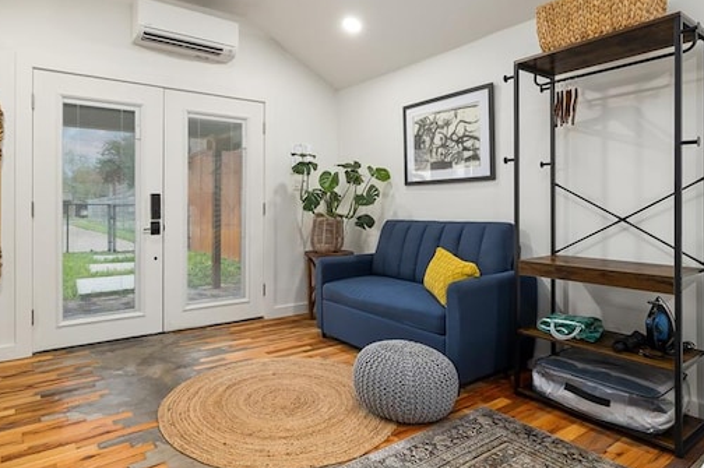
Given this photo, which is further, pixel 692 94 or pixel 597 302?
pixel 597 302

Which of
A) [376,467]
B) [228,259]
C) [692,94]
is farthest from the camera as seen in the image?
[228,259]

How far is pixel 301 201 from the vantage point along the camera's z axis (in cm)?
470

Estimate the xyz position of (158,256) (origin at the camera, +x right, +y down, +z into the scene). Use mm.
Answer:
(-1698, 194, 3817)

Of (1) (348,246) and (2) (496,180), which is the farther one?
(1) (348,246)

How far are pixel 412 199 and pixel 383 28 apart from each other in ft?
5.01

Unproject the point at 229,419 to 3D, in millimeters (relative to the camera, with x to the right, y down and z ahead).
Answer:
(-652, 980, 2376)

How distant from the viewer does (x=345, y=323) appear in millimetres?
3586

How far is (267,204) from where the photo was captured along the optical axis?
4.47m

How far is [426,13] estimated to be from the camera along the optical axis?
3519 mm

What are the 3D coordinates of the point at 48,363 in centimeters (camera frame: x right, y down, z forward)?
(-218, 93, 309)

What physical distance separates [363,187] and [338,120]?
89cm

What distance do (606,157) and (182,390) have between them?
9.76 ft

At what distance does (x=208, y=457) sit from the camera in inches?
79.4

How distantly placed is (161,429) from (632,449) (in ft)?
7.37

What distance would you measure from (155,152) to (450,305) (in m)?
2.74

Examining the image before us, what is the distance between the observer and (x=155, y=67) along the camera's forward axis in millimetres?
3735

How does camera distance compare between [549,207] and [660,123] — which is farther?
[549,207]

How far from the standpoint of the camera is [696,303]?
2.57m

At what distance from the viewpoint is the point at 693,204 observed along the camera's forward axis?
2.54 meters

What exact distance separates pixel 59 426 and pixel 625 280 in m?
2.93

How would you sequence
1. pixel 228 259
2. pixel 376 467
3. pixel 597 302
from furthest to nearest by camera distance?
pixel 228 259 > pixel 597 302 > pixel 376 467

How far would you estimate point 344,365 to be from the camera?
325 centimetres
